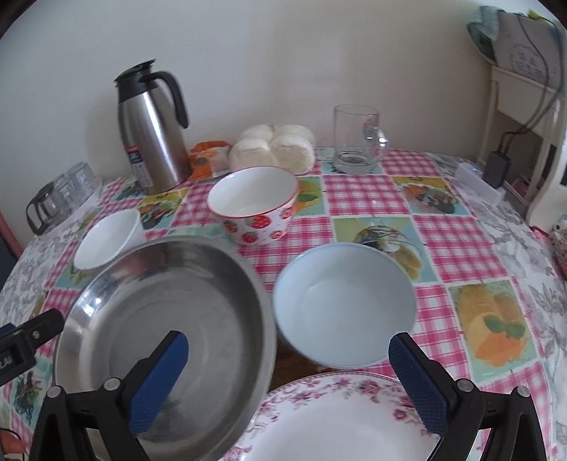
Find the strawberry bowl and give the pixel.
(254, 205)
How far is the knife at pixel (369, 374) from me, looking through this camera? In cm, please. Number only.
Knife not found
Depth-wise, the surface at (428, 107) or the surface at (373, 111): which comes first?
surface at (373, 111)
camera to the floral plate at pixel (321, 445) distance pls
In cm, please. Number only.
12.6
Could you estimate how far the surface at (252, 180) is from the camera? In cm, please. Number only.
33.5
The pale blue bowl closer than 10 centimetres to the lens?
No
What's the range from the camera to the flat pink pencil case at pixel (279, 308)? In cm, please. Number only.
Not in the image
